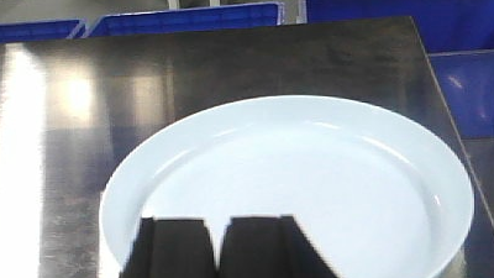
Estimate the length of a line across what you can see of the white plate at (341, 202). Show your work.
True size ~ 18.3 cm
Edge pixels: (123, 160), (469, 228)
Apparent size = sqrt((469 - 123)**2 + (228 - 160)**2) = 353 px
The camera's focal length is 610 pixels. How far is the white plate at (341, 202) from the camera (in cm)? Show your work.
Depth = focal length * true size / apparent size = 610 * 18.3 / 353 = 31.6 cm
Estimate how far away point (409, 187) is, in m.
0.327
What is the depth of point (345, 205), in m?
0.321
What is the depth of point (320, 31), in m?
0.530
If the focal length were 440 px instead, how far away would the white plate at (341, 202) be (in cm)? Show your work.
Depth = focal length * true size / apparent size = 440 * 18.3 / 353 = 22.8 cm
